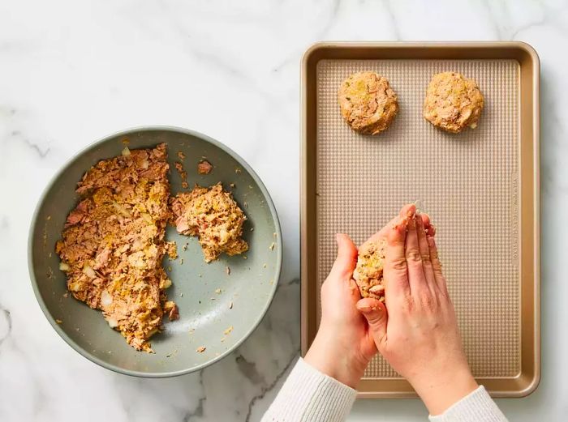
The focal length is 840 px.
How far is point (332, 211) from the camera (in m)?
0.97
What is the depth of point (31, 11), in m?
1.00
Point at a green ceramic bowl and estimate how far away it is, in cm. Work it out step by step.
Position in the image: (184, 277)
Edge pixels: (33, 289), (279, 240)
Apparent size = sqrt((279 - 33)^2 + (289 - 240)^2) = 251 px
Real size ≈ 28.4 cm
Distance from the camera = focal length * real size / apparent size = 840 * 28.4 / 251 = 95.0 cm
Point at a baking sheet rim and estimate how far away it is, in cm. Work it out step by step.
Position in the image: (531, 180)
Edge pixels: (427, 44), (495, 396)
Apparent size = sqrt((495 - 427)^2 + (396 - 44)^2) = 359 px
Real size ≈ 41.4 cm
Distance from the camera = focal length * real size / apparent size = 840 * 41.4 / 359 = 96.9 cm
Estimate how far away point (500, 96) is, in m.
0.98
